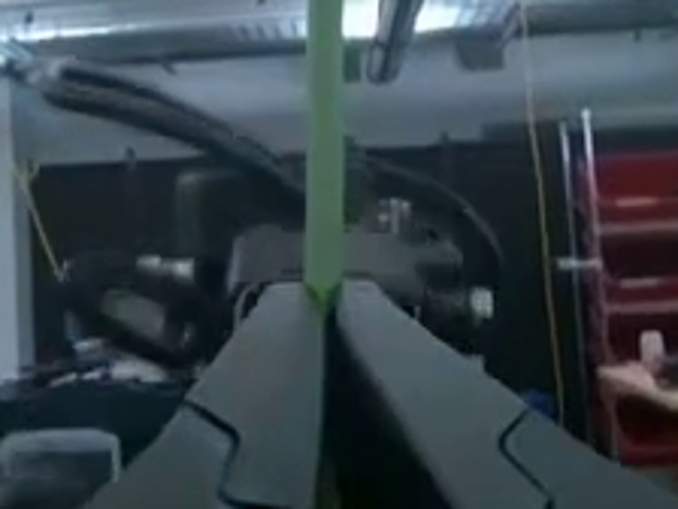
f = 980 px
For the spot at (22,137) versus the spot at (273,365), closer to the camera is the spot at (273,365).
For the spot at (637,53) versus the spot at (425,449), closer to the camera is the spot at (425,449).
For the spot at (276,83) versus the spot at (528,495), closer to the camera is the spot at (528,495).
